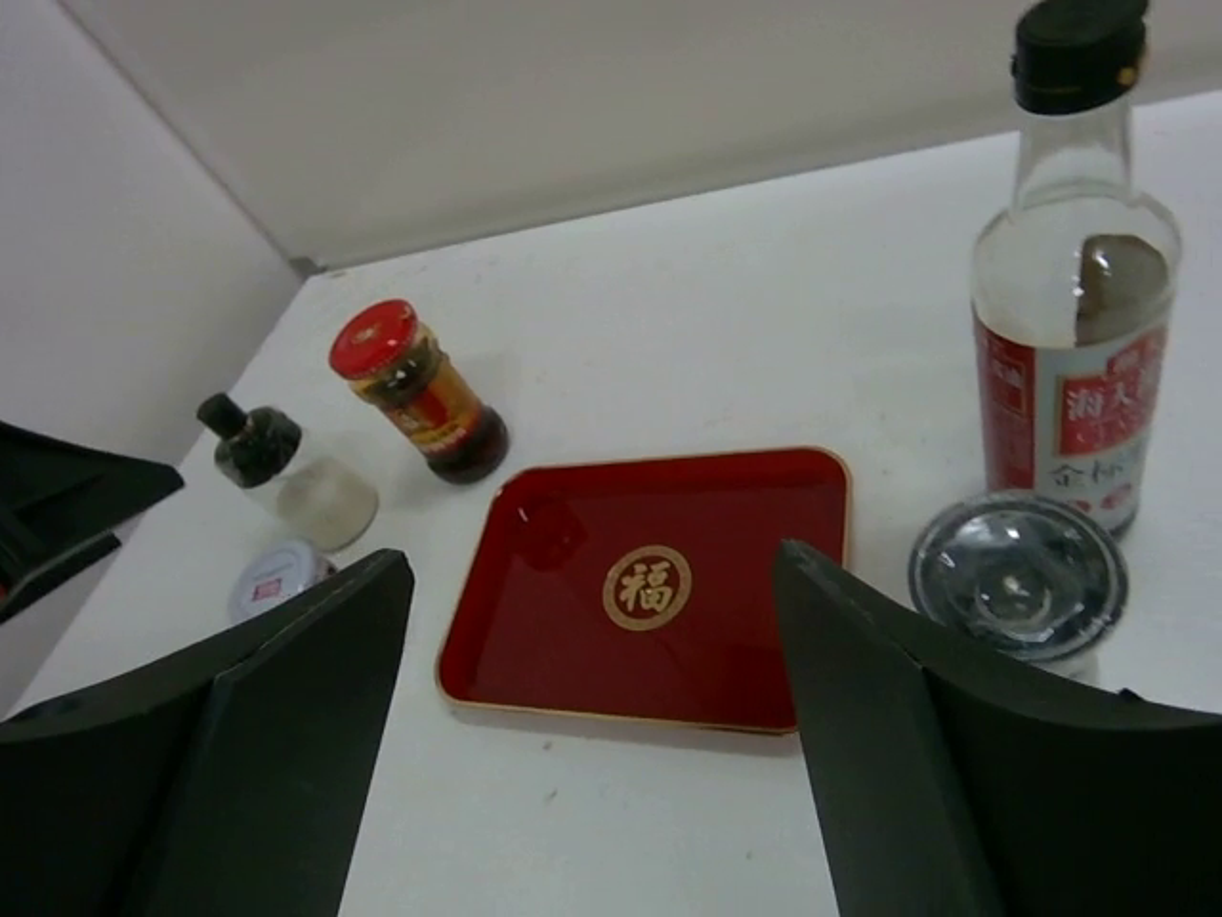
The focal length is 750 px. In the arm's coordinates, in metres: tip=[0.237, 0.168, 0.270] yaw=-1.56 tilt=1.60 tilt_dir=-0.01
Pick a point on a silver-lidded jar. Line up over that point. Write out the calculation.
Silver-lidded jar: at (1012, 568)
Going straight down, the gripper lands at: (844, 865)
Offset right in the picture ≈ 0.090 m
Offset up in the picture ≈ 0.047 m
Picture right, in the arm's axes = (cos(yaw), sin(yaw)) = (cos(-1.56), sin(-1.56)) = (0.011, -1.000)
Picture up, in the arm's axes = (-sin(yaw), cos(yaw)) = (1.000, 0.011)
Move = offset right × picture right + offset up × picture up = 0.090 × (0.011, -1.000) + 0.047 × (1.000, 0.011) = (0.048, -0.089) m
Goal = tip + move = (0.237, 0.168) + (0.048, -0.089) = (0.285, 0.079) m
Length of the move = √(0.048² + (-0.089)²) = 0.101 m
Lined up to begin with (within 0.02 m)? 0.101 ≥ 0.02, so no
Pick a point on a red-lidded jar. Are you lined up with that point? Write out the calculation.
Red-lidded jar: at (388, 354)
Going straight down, the gripper lands at: (844, 865)
Offset right in the picture ≈ -0.195 m
Offset up in the picture ≈ 0.282 m
Picture right, in the arm's axes = (cos(yaw), sin(yaw)) = (cos(-1.56), sin(-1.56)) = (0.011, -1.000)
Picture up, in the arm's axes = (-sin(yaw), cos(yaw)) = (1.000, 0.011)
Move = offset right × picture right + offset up × picture up = -0.195 × (0.011, -1.000) + 0.282 × (1.000, 0.011) = (0.280, 0.198) m
Goal = tip + move = (0.237, 0.168) + (0.280, 0.198) = (0.517, 0.366) m
Length of the move = √(0.280² + 0.198²) = 0.343 m
Lined up (within 0.02 m)? 0.343 ≥ 0.02, so no
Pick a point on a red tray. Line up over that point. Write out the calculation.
Red tray: at (617, 600)
Going straight down, the gripper lands at: (844, 865)
Offset right in the picture ≈ -0.100 m
Offset up in the picture ≈ 0.155 m
Picture right, in the arm's axes = (cos(yaw), sin(yaw)) = (cos(-1.56), sin(-1.56)) = (0.011, -1.000)
Picture up, in the arm's axes = (-sin(yaw), cos(yaw)) = (1.000, 0.011)
Move = offset right × picture right + offset up × picture up = -0.100 × (0.011, -1.000) + 0.155 × (1.000, 0.011) = (0.154, 0.102) m
Goal = tip + move = (0.237, 0.168) + (0.154, 0.102) = (0.391, 0.270) m
Length of the move = √(0.154² + 0.102²) = 0.185 m
Lined up to begin with (within 0.02 m)? 0.185 ≥ 0.02, so no
